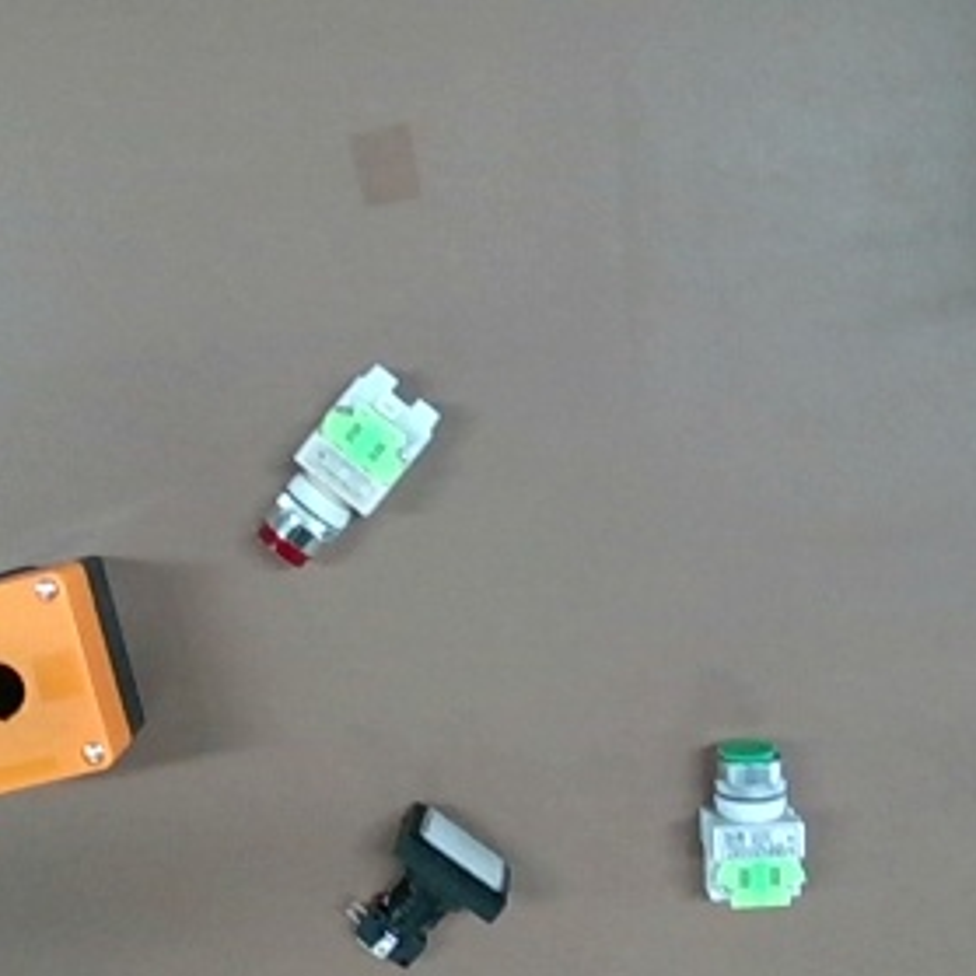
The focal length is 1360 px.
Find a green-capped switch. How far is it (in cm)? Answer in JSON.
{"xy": [750, 823], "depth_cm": 54.1}
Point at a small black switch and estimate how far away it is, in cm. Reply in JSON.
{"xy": [435, 883], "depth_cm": 54.4}
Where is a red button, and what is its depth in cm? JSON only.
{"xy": [344, 463], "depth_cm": 52.7}
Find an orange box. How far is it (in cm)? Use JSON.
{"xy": [8, 683], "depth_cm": 51.4}
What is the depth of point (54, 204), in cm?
54.2
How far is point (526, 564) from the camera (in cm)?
55.7
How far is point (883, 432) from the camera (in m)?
0.547
